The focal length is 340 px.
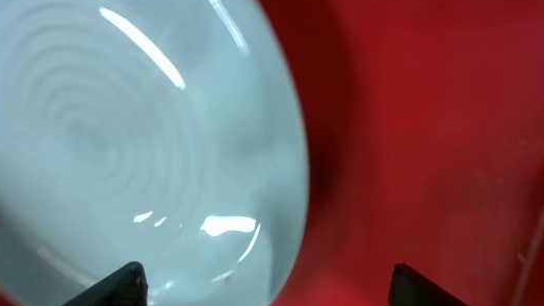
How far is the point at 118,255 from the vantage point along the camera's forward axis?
0.158 metres

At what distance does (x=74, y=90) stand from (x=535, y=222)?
16.8cm

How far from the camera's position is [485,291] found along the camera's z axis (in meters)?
0.116

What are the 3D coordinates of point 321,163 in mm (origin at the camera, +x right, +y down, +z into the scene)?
(17, 4, 116)

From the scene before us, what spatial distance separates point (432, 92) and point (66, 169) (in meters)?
0.150

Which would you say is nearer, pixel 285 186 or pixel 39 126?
pixel 285 186

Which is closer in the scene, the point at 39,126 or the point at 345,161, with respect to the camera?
the point at 345,161

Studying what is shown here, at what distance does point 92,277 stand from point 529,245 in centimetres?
18.8

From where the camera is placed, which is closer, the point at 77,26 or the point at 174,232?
the point at 77,26

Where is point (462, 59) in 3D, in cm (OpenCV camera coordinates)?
(5.3, -2.6, 9.3)

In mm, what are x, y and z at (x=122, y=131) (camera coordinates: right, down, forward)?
(-59, -8, 133)

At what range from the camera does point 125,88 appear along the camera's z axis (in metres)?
0.125

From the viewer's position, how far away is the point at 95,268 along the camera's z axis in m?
0.166

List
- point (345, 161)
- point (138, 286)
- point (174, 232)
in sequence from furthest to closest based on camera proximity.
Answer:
1. point (174, 232)
2. point (345, 161)
3. point (138, 286)

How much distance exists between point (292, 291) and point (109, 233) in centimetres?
8.7

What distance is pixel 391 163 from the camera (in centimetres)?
10.9

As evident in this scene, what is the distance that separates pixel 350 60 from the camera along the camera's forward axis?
0.102 metres

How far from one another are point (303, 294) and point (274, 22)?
10.5cm

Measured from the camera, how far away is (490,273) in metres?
0.113

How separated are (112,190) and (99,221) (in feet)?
0.067

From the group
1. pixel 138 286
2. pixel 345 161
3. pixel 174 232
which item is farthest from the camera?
pixel 174 232

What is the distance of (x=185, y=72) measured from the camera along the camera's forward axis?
116 millimetres

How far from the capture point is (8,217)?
0.565ft
